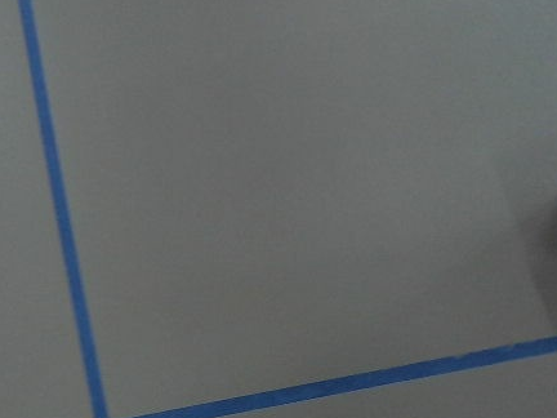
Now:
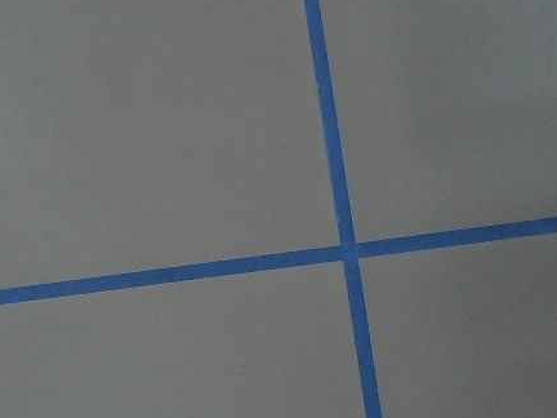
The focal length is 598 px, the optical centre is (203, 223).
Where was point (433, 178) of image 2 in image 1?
[180, 353]
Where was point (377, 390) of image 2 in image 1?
out of view
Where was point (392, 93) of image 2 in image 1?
[139, 272]
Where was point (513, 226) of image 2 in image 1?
[256, 397]
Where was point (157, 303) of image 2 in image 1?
out of view
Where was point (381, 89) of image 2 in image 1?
[128, 269]
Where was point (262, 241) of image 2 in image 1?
out of view
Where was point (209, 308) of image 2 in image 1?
out of view
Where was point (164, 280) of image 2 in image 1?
out of view
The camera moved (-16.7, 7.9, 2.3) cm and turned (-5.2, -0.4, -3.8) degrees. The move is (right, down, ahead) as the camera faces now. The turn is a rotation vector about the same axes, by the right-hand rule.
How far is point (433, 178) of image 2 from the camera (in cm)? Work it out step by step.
Same point in image 1: (180, 353)
Lens distortion: small
With the camera's turn undone = (180, 353) rotated by (5.2, 0.4, 3.8) degrees = (178, 295)
Disparity in x = 178 - 433 = -255 px
Pixels from centre = 178 - 203 = -25 px
Depth = (focal length · move right - pixels from centre · move ahead) / disparity = (598 · (-16.7) - (-25) · 2.3) / (-255) = (-9986.6 - (-57.5)) / (-255) = -9929.1 / (-255) = 38.9 cm
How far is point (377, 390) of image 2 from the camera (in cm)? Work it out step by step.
Same point in image 1: out of view, so can't triangulate
Depth by eye ≈ 38.3 cm
